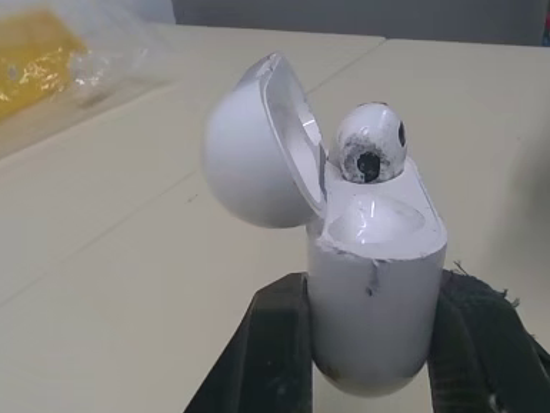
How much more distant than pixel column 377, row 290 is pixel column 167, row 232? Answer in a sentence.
The distance from the camera to pixel column 167, row 232 minus the distance to pixel column 377, row 290 comes out to 0.243m.
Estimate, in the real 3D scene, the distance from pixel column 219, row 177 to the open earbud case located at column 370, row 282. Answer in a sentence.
distance from pixel column 219, row 177 to the open earbud case located at column 370, row 282 is roughly 0.025m
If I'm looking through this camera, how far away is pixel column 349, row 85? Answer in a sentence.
The camera sees pixel column 349, row 85 at a depth of 0.496m.
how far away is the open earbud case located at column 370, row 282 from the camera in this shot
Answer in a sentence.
From the lens, the open earbud case located at column 370, row 282 is about 0.073m away.
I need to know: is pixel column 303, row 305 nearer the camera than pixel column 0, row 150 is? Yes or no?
yes
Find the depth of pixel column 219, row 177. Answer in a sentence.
The depth of pixel column 219, row 177 is 0.079m.
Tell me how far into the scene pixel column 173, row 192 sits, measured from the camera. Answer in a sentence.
Measured from the camera, pixel column 173, row 192 is 0.359m away.
